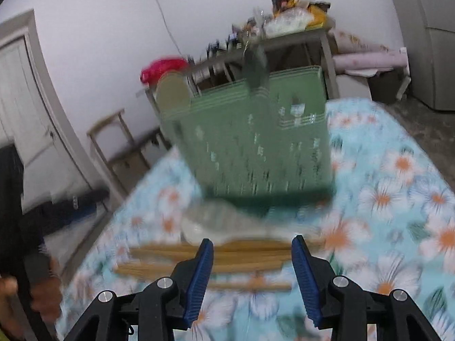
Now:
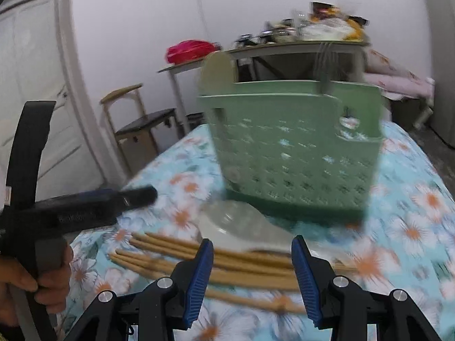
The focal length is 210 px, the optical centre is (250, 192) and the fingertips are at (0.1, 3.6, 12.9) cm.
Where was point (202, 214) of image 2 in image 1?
[185, 218]
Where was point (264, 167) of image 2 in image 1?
[226, 166]
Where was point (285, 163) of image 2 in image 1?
[242, 159]
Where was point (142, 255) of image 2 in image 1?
[139, 264]
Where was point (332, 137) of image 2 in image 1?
[274, 128]
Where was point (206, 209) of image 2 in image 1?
[188, 213]
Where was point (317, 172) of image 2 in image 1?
[272, 161]
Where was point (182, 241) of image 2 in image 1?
[170, 244]
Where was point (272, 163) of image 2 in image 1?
[232, 162]
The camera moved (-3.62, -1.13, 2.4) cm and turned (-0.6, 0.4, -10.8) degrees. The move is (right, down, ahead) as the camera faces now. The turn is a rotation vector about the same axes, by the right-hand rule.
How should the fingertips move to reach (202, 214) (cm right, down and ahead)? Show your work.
Match in image 1: (185, 218)
Lens distortion: too large to triangulate
Depth by eye ≈ 24.7 cm
Right of the camera ≈ -5.8 cm
Down from the camera ≈ 2.6 cm
Offset = (right, down, depth) − fingertips = (-5.8, 2.6, 24.7) − (0.1, 3.6, 12.9) = (-5.9, -1.0, 11.8) cm
Would the fingertips close on that exact spot? no
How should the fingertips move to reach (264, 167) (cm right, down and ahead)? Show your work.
Match in image 1: (226, 166)
Lens distortion: small
With the camera's turn undone = (226, 166) rotated by (0.6, -0.4, 10.8) degrees = (230, 160)
Parallax in x = 230 − 264 = -34 px
Pixels from centre = 230 − 250 = -20 px
Depth = (focal length × move right − pixels from centre × move ahead) ÷ parallax = (210 × (-3.62) − (-20) × 2.4) ÷ (-34) = (-760.2 − (-48)) ÷ (-34) = -712.2 ÷ (-34) = 20.9 cm
Right of the camera = (x − centre x) × depth ÷ focal length = (264 − 250) × 20.9 ÷ 210 = 1.4 cm
Down from the camera = (y − centre y) × depth ÷ focal length = (167 − 192) × 20.9 ÷ 210 = -2.5 cm
Offset = (right, down, depth) − fingertips = (1.4, -2.5, 20.9) − (0.1, 3.6, 12.9) = (1.3, -6.1, 8.0) cm
Would the fingertips close on that exact spot? no
